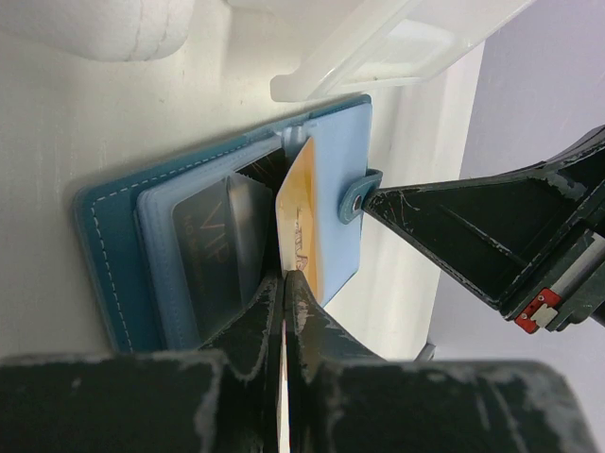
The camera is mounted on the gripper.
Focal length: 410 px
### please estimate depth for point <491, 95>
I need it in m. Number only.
0.552

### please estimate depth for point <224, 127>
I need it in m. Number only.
0.126

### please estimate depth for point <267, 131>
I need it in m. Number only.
0.139

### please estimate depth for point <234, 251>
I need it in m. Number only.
0.128

